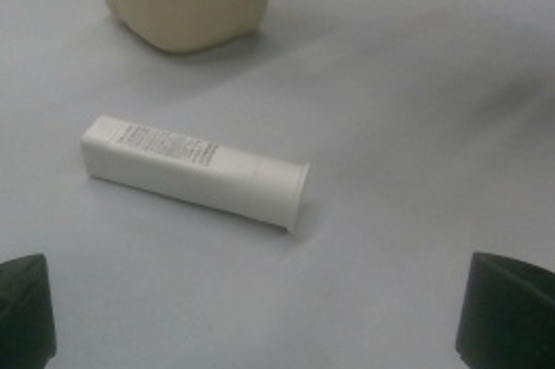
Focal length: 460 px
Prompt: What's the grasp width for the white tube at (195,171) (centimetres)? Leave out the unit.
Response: 2.4

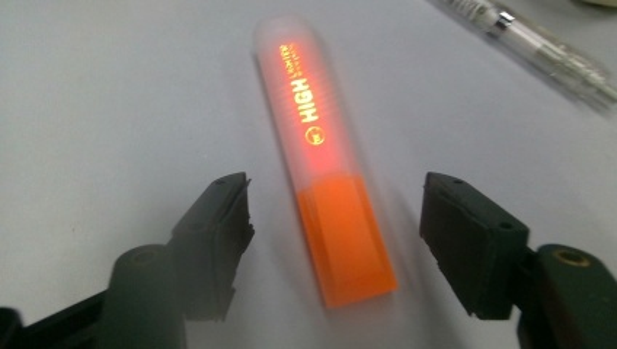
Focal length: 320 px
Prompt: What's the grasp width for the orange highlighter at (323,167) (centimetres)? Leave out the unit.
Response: 2.5

